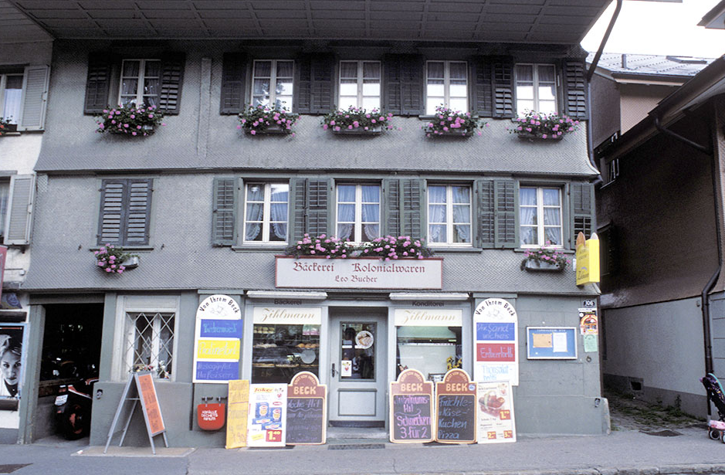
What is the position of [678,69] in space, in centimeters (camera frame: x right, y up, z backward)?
(870, 461, -1770)

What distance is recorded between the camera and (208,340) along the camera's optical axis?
12.3 meters

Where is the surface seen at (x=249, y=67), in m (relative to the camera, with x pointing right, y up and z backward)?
(-2.28, 3.44, -13.40)

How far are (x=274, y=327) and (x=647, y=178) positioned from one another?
990 cm

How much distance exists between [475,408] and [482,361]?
1070 millimetres

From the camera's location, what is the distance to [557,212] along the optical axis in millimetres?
12919

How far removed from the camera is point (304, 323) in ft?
41.1

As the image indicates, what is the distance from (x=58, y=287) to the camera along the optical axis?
12.7 m

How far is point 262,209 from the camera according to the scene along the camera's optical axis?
1298 centimetres

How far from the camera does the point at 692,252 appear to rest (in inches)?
546

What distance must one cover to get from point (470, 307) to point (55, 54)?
9786 millimetres

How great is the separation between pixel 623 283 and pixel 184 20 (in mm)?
12500

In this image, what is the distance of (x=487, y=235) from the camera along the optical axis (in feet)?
41.2

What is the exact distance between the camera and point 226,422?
38.7 ft

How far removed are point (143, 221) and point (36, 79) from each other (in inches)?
148

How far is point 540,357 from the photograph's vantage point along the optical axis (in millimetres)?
12201

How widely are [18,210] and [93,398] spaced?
3.94 meters

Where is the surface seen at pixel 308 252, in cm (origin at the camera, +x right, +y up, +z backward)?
(-101, -27, -1243)
